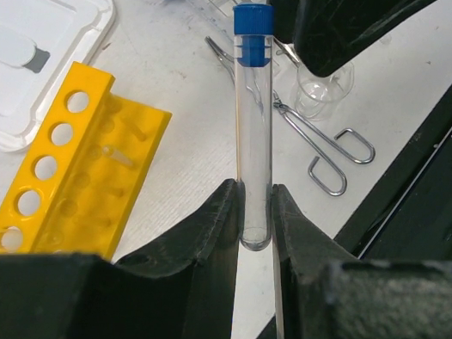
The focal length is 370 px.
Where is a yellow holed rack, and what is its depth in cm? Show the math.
Pixel: (66, 217)
Edges: (27, 153), (132, 206)
Apparent size = sqrt((132 - 27)^2 + (206 - 153)^2) = 118 px
Real size ≈ 11.3 cm
Distance = focal length * real size / apparent size = 370 * 11.3 / 118 = 35.4 cm
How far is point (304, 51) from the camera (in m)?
0.105
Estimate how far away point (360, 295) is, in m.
0.031
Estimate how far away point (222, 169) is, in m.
0.415
